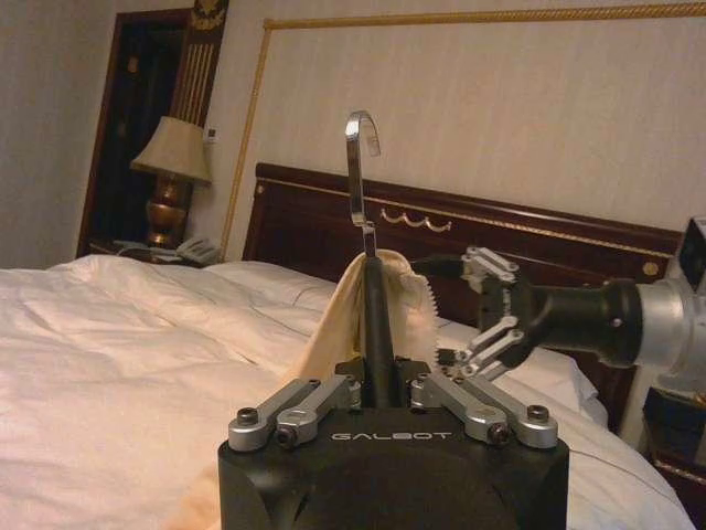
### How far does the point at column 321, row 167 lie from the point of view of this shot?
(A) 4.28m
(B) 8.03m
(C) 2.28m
C

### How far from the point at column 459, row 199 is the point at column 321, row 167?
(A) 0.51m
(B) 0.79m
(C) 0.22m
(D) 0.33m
B

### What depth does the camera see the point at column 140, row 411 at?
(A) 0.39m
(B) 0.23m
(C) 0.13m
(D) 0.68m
D

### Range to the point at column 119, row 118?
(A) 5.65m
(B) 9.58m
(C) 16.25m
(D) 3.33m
D

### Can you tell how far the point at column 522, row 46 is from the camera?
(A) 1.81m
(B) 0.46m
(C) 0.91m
A

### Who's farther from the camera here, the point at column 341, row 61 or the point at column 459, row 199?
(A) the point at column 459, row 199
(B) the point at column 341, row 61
B

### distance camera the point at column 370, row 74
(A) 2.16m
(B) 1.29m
A

